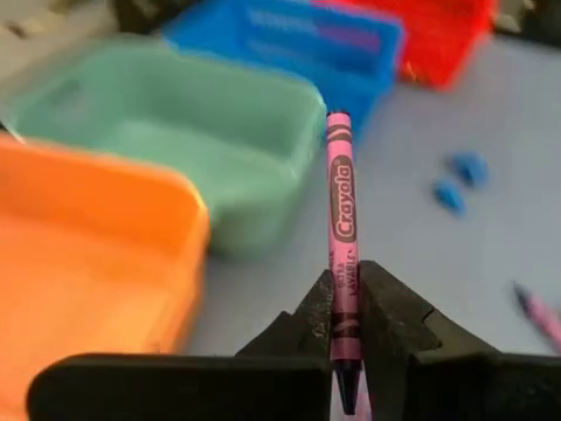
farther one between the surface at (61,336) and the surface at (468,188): surface at (468,188)
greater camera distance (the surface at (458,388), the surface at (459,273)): surface at (459,273)
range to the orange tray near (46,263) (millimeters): 203
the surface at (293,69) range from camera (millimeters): 340
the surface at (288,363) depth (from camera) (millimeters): 35
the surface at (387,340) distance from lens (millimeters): 65
